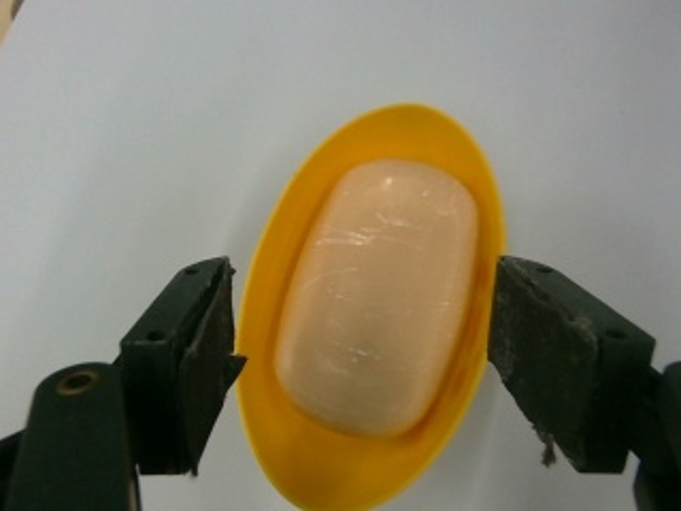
Are the camera and pixel [333, 20] less than 58 cm apart? Return a boolean. -> true
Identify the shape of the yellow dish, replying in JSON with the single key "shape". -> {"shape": "oval"}
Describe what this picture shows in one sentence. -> A pale peach bar, which looks like wrapped soap, sits in a yellow oval dish on a white surface between two black gripper fingers.
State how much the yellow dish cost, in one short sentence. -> The photo can't show what the dish cost.
Distance of the pale peach soap bar near [379, 290] from the lens? No need to be exact. -> 16 cm
Given pixel [226, 107] and the dish near [267, 260], return the one farther from the camera. -> pixel [226, 107]
